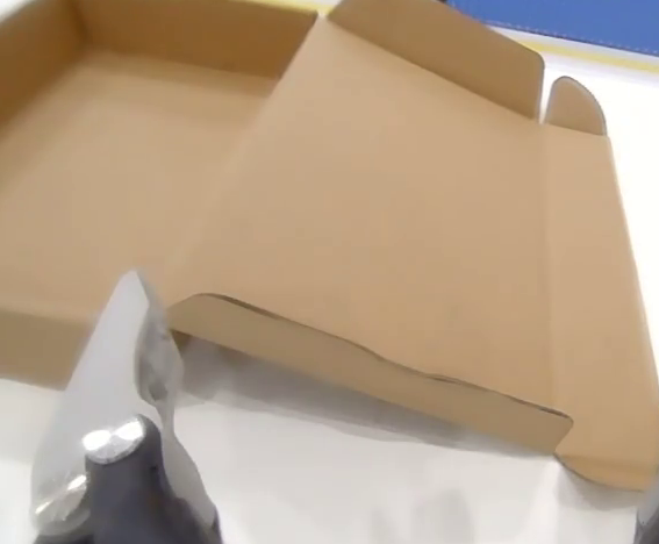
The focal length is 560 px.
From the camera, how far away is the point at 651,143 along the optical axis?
0.46 m

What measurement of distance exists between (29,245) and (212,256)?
154 mm

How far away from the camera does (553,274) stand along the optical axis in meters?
0.35

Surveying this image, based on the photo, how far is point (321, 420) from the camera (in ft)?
0.97

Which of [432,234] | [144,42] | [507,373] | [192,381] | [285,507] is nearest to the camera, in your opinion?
[285,507]

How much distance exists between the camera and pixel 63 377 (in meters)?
0.30

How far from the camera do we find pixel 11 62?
1.481ft

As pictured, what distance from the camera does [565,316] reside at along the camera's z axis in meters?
0.33

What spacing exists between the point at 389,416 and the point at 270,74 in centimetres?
33.7

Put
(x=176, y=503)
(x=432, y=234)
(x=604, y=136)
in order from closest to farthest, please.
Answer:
(x=176, y=503) < (x=432, y=234) < (x=604, y=136)

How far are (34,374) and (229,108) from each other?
25.7 cm

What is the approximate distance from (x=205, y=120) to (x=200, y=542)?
42.6 centimetres

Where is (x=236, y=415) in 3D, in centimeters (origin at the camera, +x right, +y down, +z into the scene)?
(-4.6, 7.2, 30.0)

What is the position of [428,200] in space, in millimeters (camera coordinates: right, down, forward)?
(62, -46, 356)

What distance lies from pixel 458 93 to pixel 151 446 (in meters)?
0.42

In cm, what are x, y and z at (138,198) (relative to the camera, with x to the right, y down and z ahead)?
(-12.6, -5.0, 40.5)

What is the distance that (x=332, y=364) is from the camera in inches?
9.53

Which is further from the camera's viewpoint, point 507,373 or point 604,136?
point 604,136

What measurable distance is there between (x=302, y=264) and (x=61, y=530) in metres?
0.22

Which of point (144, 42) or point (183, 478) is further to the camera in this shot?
point (144, 42)

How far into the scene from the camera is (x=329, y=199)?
0.33 m

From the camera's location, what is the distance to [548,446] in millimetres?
264

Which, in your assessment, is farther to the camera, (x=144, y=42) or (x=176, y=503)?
(x=144, y=42)
